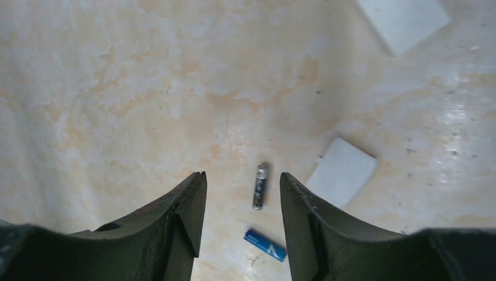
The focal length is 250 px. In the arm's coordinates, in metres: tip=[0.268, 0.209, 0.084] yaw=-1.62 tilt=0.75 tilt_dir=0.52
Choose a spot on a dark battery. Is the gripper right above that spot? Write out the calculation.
Dark battery: pixel (262, 169)
Where the gripper would land: (281, 147)
Gap right in the picture ~ -0.013 m
Gap up in the picture ~ -0.021 m
Picture right, in the arm's axes = (cos(yaw), sin(yaw)) = (cos(-1.62), sin(-1.62)) = (-0.049, -0.999)
Picture up, in the arm's axes = (-sin(yaw), cos(yaw)) = (0.999, -0.049)
Move = gap right * picture right + gap up * picture up = -0.013 * (-0.049, -0.999) + (-0.021) * (0.999, -0.049) = (-0.020, 0.014) m
Target = tip + move = (0.268, 0.209) + (-0.020, 0.014) = (0.248, 0.223) m
Length of the move = sqrt((-0.020)**2 + 0.014**2) = 0.024 m
Lined up (within 0.02 m)? 0.024 >= 0.02, so no
